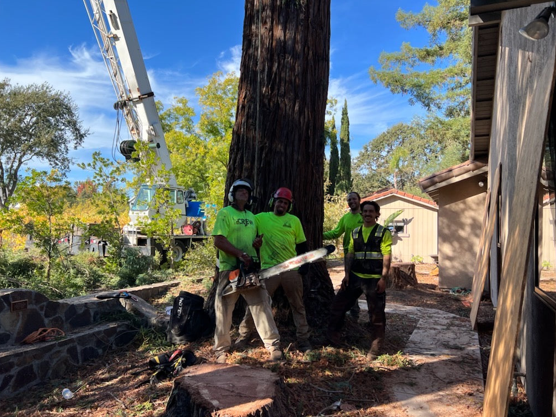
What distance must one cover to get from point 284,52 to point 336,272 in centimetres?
968

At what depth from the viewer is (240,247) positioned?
15.4 feet

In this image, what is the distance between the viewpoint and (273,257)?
4875 millimetres

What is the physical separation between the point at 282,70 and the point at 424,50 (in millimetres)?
22748

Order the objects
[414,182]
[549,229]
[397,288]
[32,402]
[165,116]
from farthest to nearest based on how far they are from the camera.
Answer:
[414,182] > [165,116] > [397,288] > [32,402] > [549,229]

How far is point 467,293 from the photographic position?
1054 cm

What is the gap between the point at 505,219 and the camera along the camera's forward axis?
227 inches

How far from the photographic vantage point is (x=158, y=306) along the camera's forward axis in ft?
25.6

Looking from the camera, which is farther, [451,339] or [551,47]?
[451,339]

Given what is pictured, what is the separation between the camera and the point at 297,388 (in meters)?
3.91

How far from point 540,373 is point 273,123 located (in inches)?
149

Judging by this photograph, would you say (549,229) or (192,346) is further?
(192,346)

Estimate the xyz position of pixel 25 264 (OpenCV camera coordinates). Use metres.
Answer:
(-5.82, 1.28, 9.67)

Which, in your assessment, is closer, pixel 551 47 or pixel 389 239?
pixel 551 47

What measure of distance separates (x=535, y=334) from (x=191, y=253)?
9370 mm

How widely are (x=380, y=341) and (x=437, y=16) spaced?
23.7 meters

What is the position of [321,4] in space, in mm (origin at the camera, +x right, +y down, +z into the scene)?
(576, -2697, 5547)

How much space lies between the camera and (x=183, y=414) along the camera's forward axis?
10.4 feet

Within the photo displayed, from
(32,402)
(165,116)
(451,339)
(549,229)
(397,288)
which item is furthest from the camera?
(165,116)

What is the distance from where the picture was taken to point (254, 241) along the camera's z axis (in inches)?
185

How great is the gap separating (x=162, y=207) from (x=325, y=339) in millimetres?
7789

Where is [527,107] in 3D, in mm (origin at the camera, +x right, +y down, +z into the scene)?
(2004, -811, 3370)

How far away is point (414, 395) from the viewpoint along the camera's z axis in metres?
3.98
